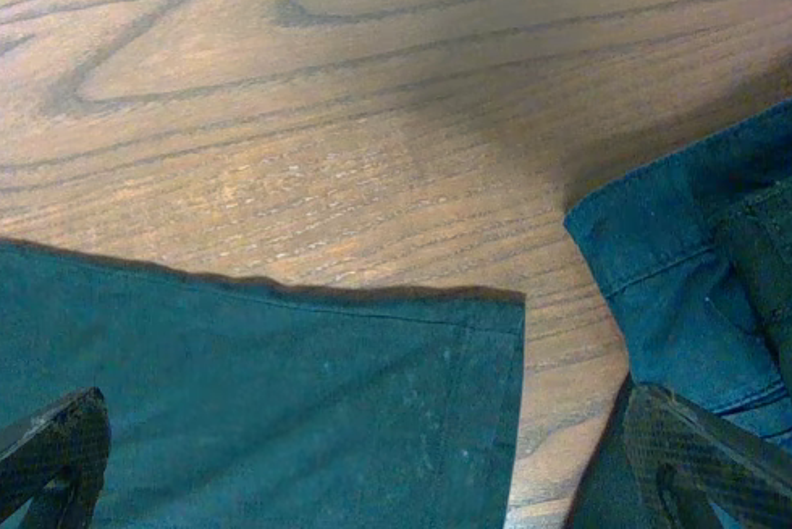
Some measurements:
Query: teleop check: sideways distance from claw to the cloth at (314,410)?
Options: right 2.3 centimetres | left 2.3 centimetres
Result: left 2.3 centimetres
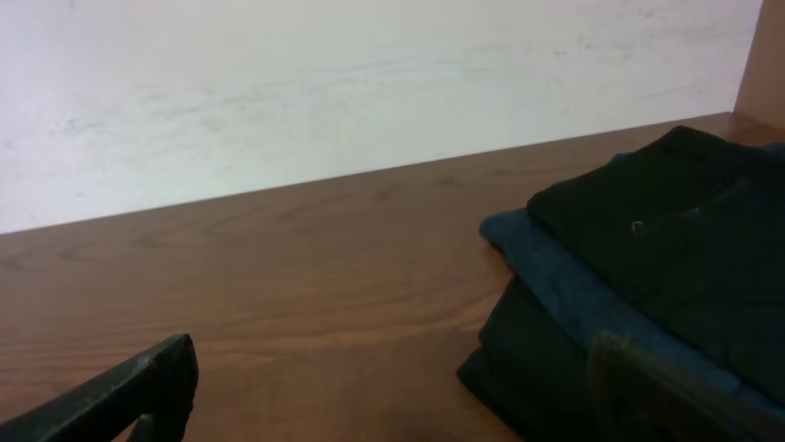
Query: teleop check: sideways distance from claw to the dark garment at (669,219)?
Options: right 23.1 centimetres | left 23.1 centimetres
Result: right 23.1 centimetres
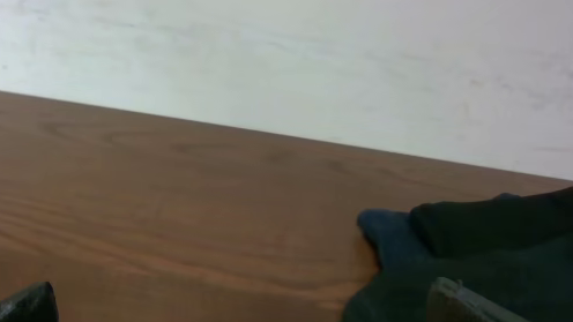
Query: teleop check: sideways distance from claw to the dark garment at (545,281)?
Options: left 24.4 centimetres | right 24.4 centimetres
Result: right 24.4 centimetres
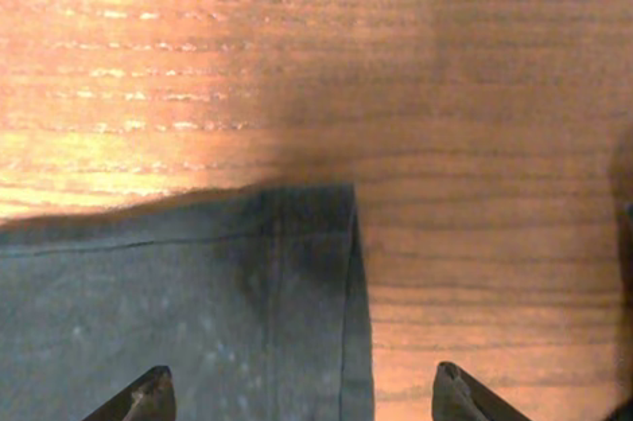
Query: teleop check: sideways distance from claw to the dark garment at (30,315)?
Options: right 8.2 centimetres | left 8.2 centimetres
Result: left 8.2 centimetres
